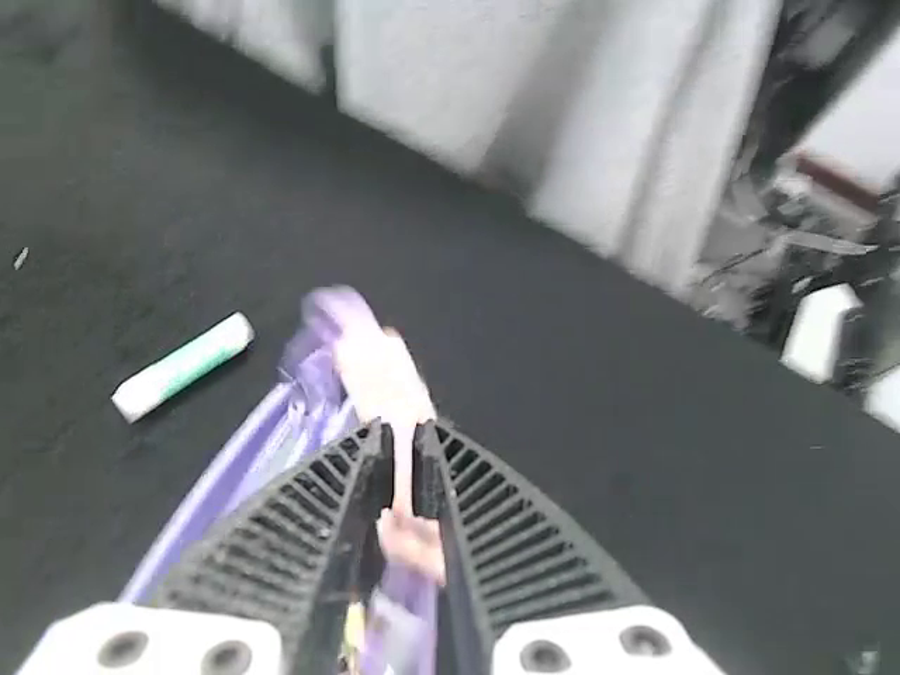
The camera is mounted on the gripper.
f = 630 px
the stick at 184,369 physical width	2.4 centimeters
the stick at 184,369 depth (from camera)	40.7 centimeters
